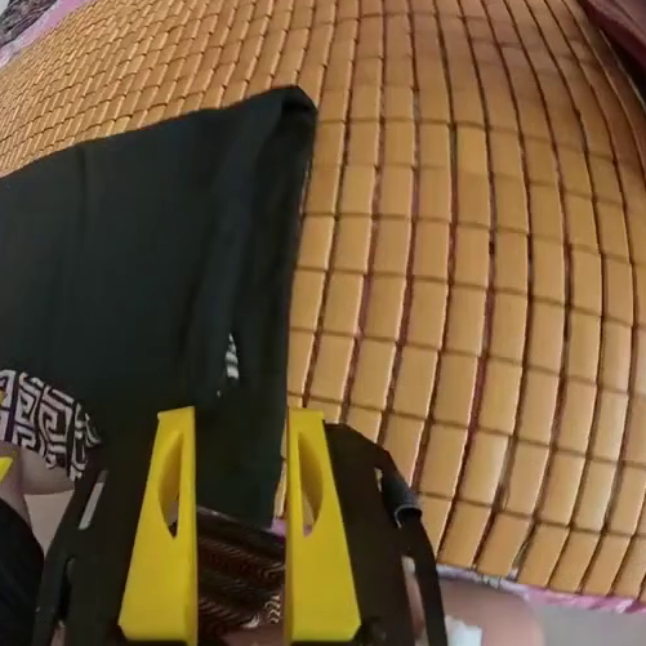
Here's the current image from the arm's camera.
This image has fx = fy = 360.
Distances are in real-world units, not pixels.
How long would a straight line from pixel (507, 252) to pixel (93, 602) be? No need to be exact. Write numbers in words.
two hundred thirty-eight millimetres

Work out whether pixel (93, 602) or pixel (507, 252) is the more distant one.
pixel (507, 252)

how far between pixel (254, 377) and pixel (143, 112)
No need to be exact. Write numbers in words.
three hundred fourteen millimetres

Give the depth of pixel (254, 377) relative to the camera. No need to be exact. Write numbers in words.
two hundred nine millimetres

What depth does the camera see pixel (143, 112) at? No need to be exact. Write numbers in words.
three hundred twenty-three millimetres

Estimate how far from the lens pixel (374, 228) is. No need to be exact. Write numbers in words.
two hundred twenty-four millimetres

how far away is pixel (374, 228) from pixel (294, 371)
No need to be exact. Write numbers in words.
one hundred millimetres

